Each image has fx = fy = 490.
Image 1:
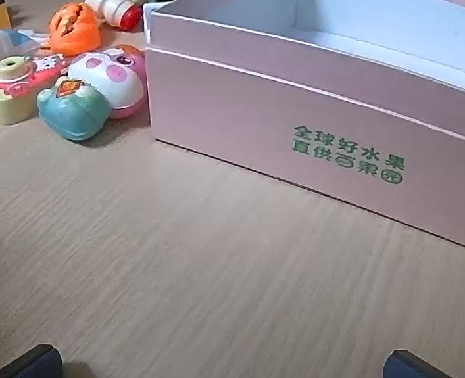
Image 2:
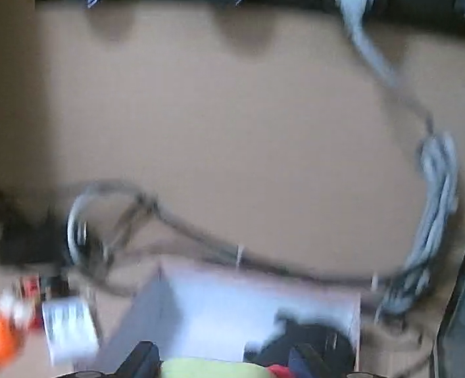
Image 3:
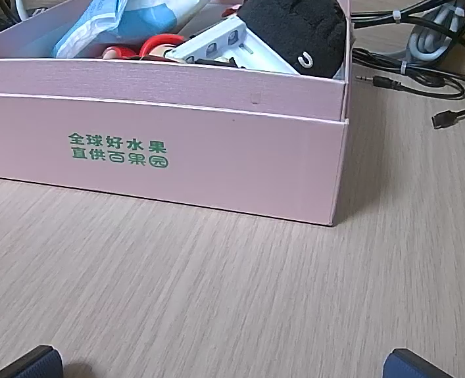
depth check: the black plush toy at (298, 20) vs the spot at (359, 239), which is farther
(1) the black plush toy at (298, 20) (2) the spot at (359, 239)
1
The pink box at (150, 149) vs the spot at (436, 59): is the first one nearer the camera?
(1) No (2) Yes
2
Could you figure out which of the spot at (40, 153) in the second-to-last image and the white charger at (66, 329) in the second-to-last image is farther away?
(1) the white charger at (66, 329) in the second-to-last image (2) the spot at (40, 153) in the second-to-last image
2
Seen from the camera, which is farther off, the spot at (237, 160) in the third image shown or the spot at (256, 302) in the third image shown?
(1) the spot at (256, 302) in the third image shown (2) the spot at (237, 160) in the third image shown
2
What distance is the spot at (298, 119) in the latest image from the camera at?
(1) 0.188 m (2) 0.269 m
1
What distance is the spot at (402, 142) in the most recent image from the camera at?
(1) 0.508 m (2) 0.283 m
2
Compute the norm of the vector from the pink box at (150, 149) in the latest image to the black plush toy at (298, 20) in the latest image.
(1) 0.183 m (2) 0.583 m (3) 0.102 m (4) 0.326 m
3
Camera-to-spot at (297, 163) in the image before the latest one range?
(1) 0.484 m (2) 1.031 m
1
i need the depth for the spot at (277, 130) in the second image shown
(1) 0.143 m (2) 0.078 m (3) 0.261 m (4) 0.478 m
4
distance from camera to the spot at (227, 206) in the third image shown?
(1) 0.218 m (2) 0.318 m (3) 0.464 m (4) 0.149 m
1
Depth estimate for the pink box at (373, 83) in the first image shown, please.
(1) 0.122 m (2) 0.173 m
2
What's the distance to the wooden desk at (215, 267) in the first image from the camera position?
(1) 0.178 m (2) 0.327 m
1
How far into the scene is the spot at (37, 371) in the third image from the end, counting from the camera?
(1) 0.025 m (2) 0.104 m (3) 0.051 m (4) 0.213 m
2
